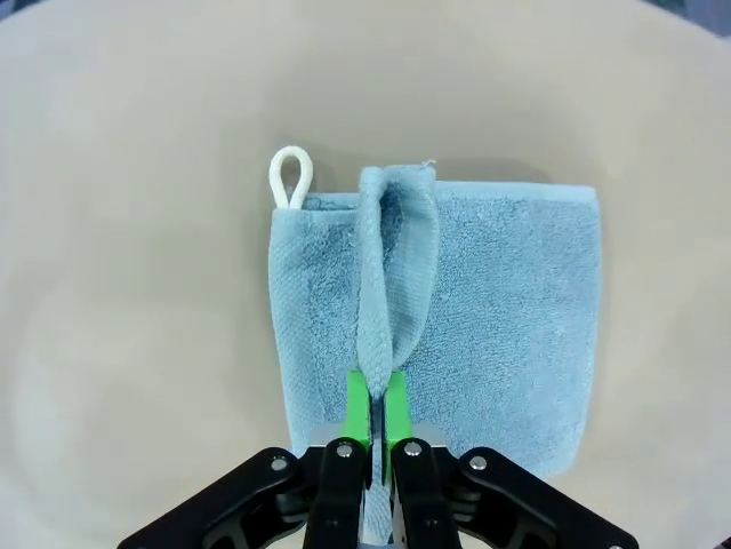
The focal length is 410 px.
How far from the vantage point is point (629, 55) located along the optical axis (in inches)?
8.05

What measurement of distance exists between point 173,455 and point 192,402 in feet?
0.144

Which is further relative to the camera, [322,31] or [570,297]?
[570,297]

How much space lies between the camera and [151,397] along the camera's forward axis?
0.214 metres

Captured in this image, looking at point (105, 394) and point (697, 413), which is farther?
point (697, 413)

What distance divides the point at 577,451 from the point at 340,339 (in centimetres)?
19.2

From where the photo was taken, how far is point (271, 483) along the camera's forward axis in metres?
0.090

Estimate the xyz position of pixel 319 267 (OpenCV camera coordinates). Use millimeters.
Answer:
(-23, -8, 196)

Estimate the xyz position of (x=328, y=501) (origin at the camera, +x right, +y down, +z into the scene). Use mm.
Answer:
(-9, 48, 83)

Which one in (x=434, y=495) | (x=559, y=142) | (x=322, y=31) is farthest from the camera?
(x=559, y=142)

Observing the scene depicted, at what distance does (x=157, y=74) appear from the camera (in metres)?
0.184

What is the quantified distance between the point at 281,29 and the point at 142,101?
8.4cm

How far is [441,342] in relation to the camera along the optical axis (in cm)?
20.8

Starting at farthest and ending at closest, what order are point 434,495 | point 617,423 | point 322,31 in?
point 617,423, point 322,31, point 434,495

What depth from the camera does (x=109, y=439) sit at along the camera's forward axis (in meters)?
0.217

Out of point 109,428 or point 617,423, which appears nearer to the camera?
point 109,428

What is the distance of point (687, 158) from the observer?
220mm

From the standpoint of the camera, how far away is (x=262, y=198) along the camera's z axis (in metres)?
0.202

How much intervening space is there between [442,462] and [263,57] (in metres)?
0.200

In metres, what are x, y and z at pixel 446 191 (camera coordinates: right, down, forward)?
(0.040, -0.046, 0.204)

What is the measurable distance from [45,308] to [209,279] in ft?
0.379

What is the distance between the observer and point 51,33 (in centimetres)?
16.7

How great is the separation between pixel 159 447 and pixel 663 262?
0.349m
